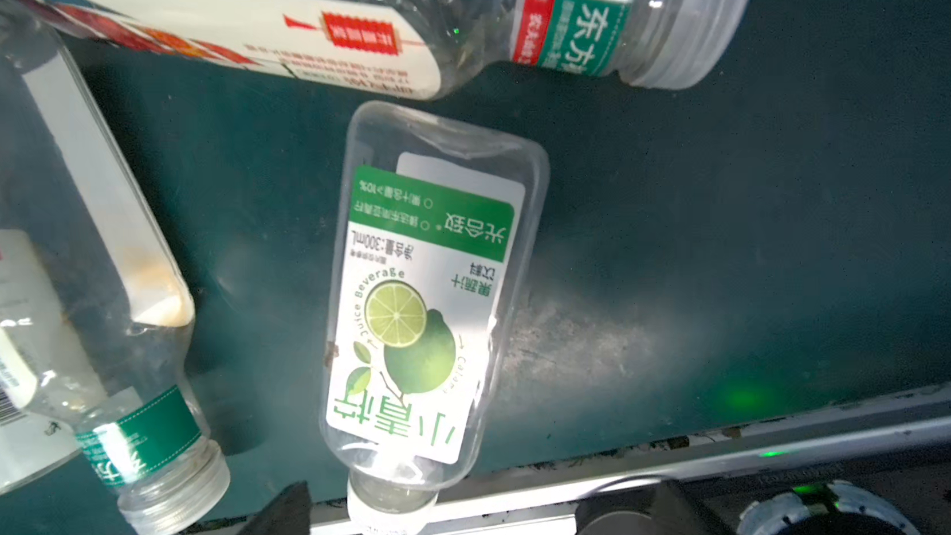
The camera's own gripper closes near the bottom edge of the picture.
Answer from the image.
Q: Tell me whether the green lime label at (130, 446) is left or right of the end effector.
A: My answer: left.
